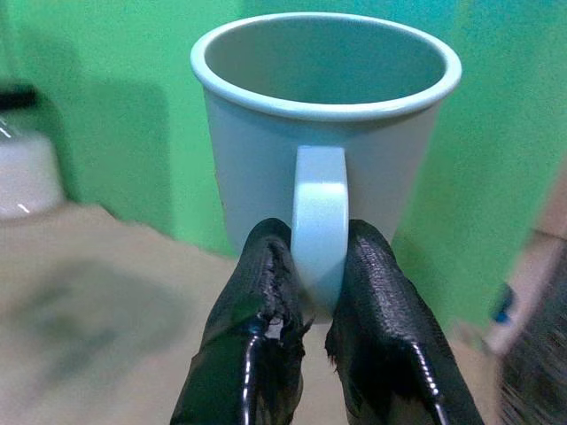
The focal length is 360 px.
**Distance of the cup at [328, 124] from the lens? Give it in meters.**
Around 0.084m.

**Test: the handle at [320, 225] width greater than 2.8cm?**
no

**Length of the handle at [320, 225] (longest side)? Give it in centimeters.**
Somewhere around 3.7cm.

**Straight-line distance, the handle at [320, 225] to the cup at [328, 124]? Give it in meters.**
Roughly 0.025m in a straight line.

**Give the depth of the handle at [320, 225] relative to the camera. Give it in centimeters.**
Somewhere near 7.5cm.

